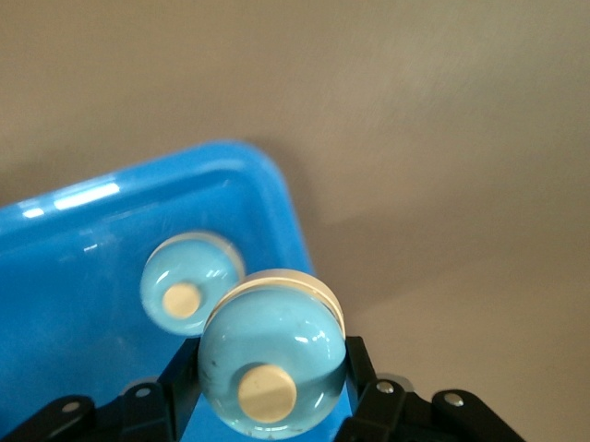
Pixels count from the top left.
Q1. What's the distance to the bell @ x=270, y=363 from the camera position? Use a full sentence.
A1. Seen from the camera, the bell @ x=270, y=363 lies at a depth of 12.0 centimeters.

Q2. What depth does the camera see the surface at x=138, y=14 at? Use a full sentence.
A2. The scene depth at the surface at x=138, y=14 is 21.4 centimeters.

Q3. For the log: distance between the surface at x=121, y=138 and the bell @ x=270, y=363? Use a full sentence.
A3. The segment joining the surface at x=121, y=138 and the bell @ x=270, y=363 has a length of 17.7 centimeters.

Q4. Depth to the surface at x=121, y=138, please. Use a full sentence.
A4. Seen from the camera, the surface at x=121, y=138 lies at a depth of 22.5 centimeters.

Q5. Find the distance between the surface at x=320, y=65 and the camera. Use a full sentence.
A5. The distance from the camera to the surface at x=320, y=65 comes out to 22.4 centimeters.

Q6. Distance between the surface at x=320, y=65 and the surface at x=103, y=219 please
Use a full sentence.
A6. Measured point to point, the surface at x=320, y=65 and the surface at x=103, y=219 are 16.9 centimeters apart.

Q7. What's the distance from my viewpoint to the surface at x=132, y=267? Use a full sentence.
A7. The camera is separated from the surface at x=132, y=267 by 23.6 centimeters.

